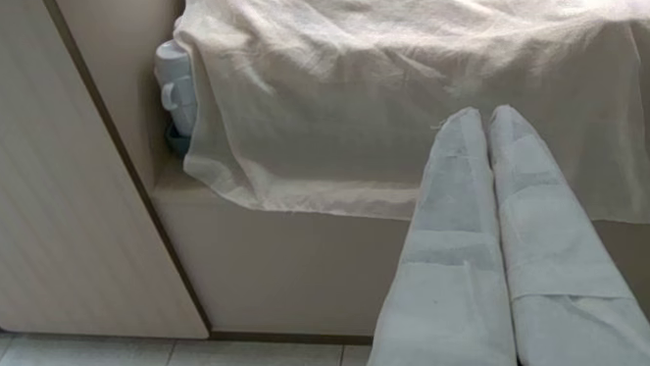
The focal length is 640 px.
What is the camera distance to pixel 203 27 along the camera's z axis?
3.152 feet

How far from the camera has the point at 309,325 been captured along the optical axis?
1199 millimetres

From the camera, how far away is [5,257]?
45.32 inches

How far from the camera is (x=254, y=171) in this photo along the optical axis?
979mm

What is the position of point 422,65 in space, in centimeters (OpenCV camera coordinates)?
(13.6, -16.3, 87.2)

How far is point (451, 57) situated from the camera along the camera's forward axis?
2.822 ft

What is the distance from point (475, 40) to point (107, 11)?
1.567 feet

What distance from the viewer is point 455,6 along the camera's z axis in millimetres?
888

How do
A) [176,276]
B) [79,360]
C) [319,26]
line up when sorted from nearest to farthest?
[319,26] < [176,276] < [79,360]

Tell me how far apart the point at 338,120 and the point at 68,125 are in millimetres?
354

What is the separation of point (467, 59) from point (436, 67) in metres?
0.043

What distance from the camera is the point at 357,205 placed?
36.63 inches

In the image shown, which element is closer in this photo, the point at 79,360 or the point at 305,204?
the point at 305,204

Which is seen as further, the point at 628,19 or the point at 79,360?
the point at 79,360

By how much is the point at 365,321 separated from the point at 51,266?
0.532 meters

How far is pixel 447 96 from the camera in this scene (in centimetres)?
87.3

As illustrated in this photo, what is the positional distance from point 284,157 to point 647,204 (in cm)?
52.9

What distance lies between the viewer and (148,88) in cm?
96.6

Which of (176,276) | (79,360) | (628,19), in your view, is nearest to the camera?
(628,19)

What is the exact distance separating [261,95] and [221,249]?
27.3cm

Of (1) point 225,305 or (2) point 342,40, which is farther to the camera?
(1) point 225,305

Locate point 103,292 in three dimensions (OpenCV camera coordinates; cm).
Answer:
(-37.5, 18.9, 118.8)

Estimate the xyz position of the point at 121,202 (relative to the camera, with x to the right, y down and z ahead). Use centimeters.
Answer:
(-29.1, 2.8, 99.6)
